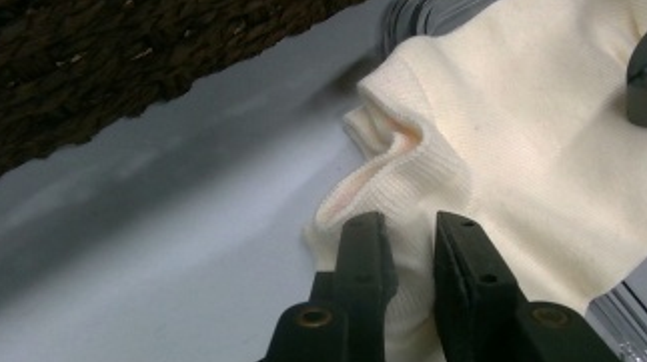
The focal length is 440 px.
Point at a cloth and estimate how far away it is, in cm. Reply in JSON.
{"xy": [497, 139], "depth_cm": 10.6}
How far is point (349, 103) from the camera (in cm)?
13.1
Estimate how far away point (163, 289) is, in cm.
10.7
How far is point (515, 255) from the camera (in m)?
0.101
